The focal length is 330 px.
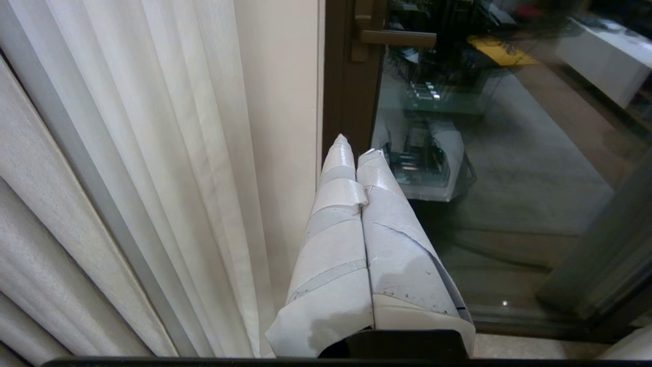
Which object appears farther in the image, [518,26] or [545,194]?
[545,194]

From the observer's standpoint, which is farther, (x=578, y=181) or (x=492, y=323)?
(x=492, y=323)

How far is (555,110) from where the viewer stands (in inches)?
24.01

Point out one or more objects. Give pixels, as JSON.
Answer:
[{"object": "door handle", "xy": [397, 36]}]

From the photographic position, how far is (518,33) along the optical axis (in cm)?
52.4

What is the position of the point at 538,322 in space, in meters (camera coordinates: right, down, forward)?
(0.727, 0.462, 1.127)

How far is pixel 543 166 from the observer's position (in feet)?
2.282

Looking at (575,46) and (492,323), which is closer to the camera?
(575,46)

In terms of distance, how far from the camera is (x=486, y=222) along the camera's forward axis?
0.823m

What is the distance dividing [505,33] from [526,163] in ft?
0.960

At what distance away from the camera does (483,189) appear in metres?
0.761

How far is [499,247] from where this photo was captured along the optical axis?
0.882m

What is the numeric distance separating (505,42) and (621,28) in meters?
0.165

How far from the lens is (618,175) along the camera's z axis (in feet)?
2.212

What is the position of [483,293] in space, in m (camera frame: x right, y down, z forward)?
(0.496, 0.333, 1.047)

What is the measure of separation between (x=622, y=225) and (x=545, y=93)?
0.444 meters

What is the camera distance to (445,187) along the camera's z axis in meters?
0.783

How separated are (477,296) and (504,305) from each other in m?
0.106
